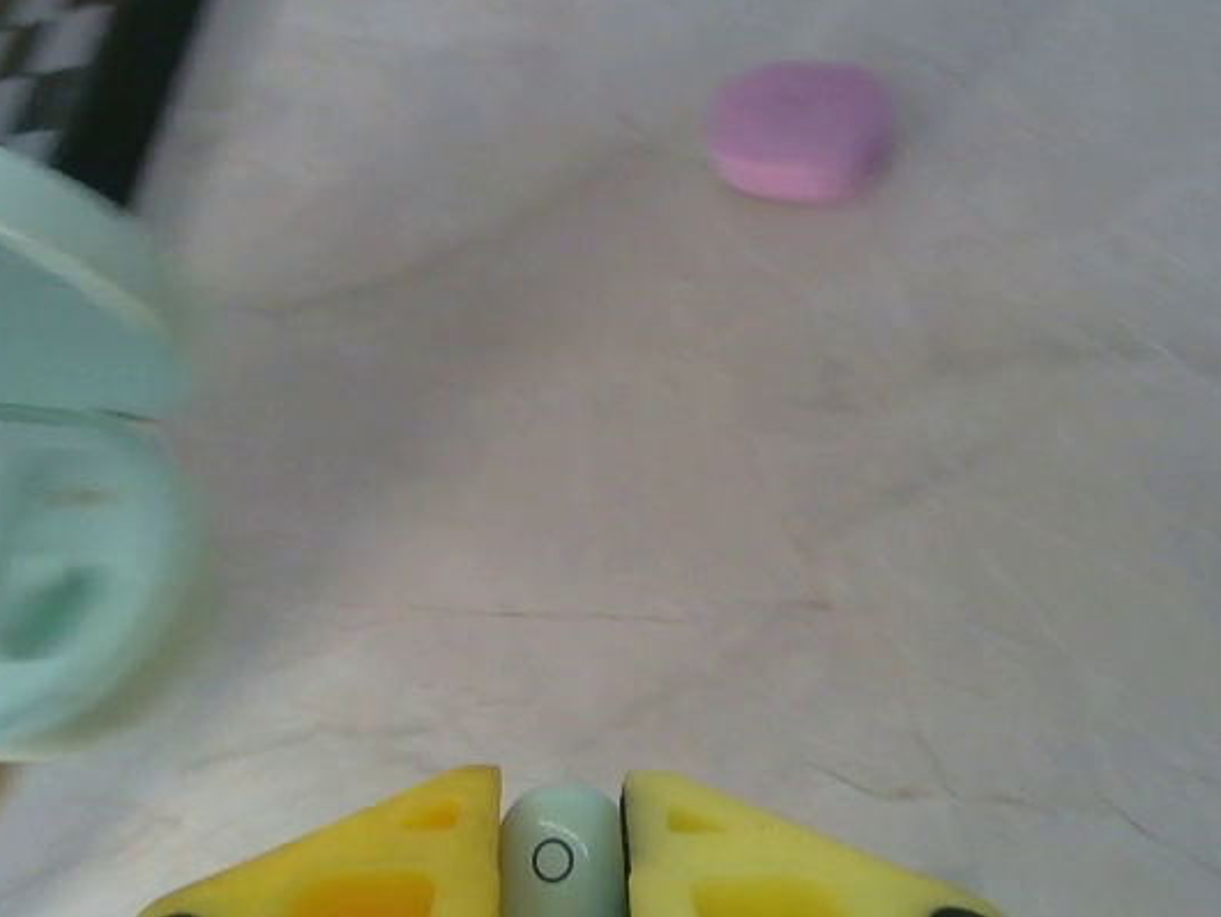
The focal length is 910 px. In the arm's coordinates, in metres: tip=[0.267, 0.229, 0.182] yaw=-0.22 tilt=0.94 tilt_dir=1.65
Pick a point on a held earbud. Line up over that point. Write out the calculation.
Held earbud: at (560, 913)
Where the gripper would land: (563, 819)
Gap right in the image ~ 0.004 m
Gap up in the image ~ -0.008 m
Image right, in the arm's axes = (cos(yaw), sin(yaw)) = (cos(-0.22), sin(-0.22)) = (0.976, -0.218)
Image up, in the arm's axes = (-sin(yaw), cos(yaw)) = (0.218, 0.976)
Move = gap right * image right + gap up * image up = 0.004 * (0.976, -0.218) + (-0.008) * (0.218, 0.976) = (0.002, -0.009) m
New position = tip + move = (0.267, 0.229) + (0.002, -0.009) = (0.269, 0.220) m
Length of the move = sqrt(0.002**2 + (-0.009)**2) = 0.009 m
Lined up to begin with (within 0.02 m)? 0.009 < 0.02, so yes
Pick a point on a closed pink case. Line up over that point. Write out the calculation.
Closed pink case: at (802, 130)
Where the gripper would land: (563, 819)
Gap right in the image ~ 0.029 m
Gap up in the image ~ 0.211 m
Image right, in the arm's axes = (cos(yaw), sin(yaw)) = (cos(-0.22), sin(-0.22)) = (0.976, -0.218)
Image up, in the arm's axes = (-sin(yaw), cos(yaw)) = (0.218, 0.976)
Move = gap right * image right + gap up * image up = 0.029 * (0.976, -0.218) + 0.211 * (0.218, 0.976) = (0.074, 0.200) m
New position = tip + move = (0.267, 0.229) + (0.074, 0.200) = (0.341, 0.429) m
Length of the move = sqrt(0.074**2 + 0.200**2) = 0.213 m
Lined up to begin with (within 0.02 m)? 0.213 >= 0.02, so no
